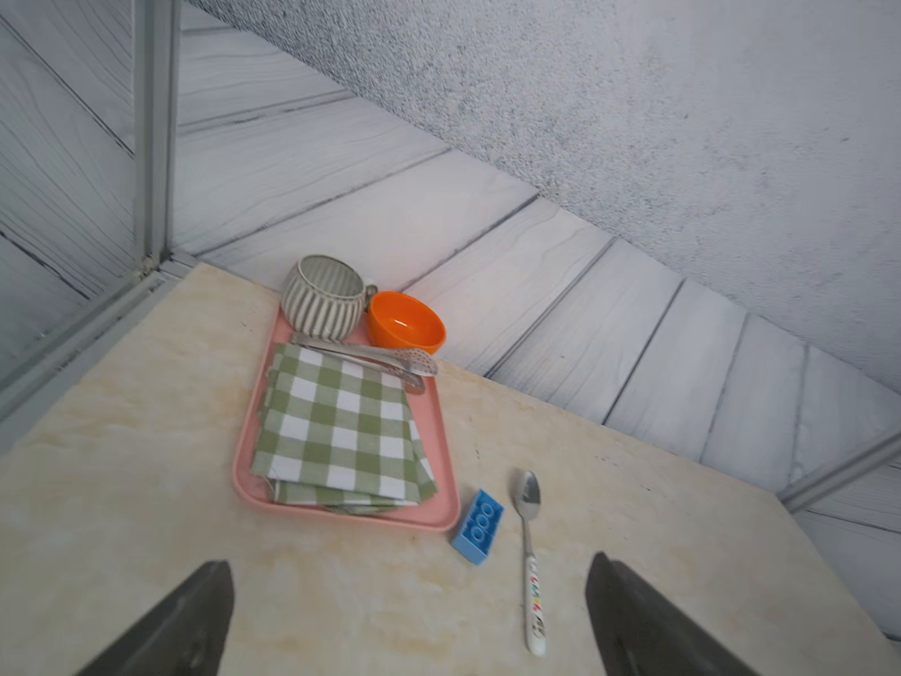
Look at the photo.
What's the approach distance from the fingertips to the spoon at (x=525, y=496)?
About 0.260 meters, forward only.
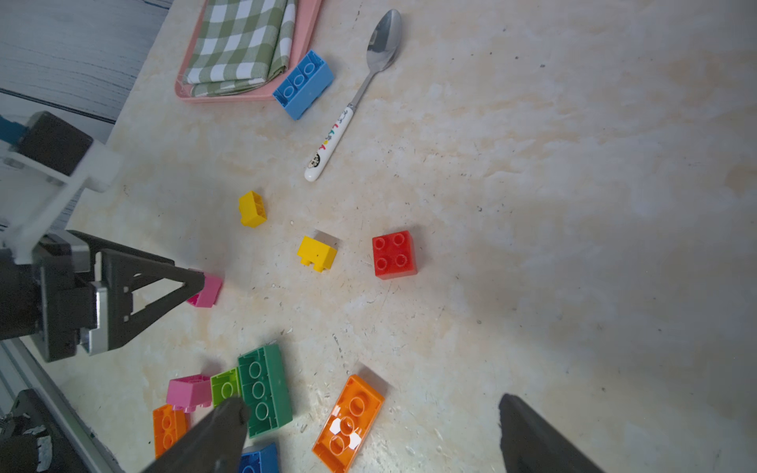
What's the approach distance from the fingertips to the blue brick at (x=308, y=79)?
About 0.263 meters, forward only.
